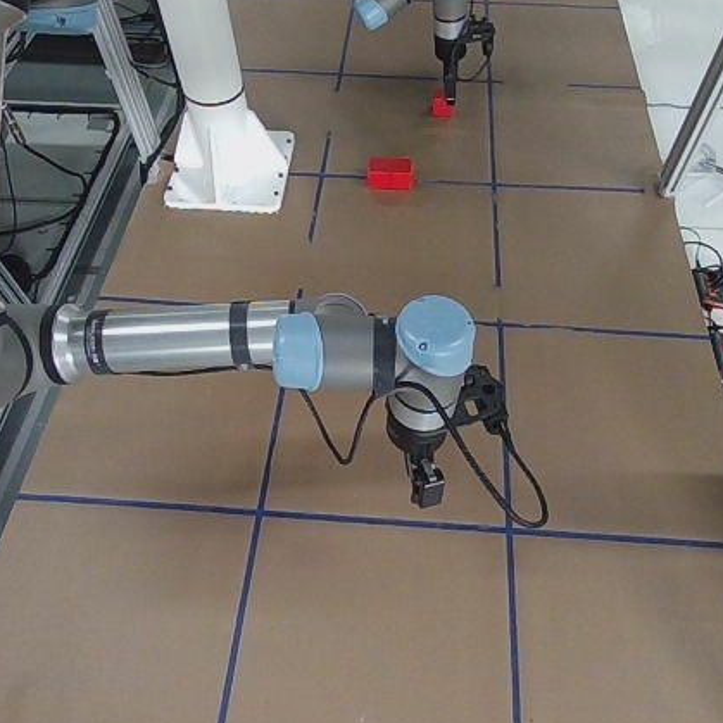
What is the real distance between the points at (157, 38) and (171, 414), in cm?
69.6
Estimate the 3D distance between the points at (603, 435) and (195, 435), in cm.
70.3
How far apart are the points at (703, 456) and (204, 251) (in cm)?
103.2
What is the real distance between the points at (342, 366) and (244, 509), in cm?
52.5
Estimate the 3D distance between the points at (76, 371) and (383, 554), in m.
0.53
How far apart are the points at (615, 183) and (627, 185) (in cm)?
2.7
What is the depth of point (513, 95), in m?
1.66
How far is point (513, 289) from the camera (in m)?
1.29
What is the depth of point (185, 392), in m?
1.15
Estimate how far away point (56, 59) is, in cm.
326.1
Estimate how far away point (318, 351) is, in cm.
60.2
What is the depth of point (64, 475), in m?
1.06
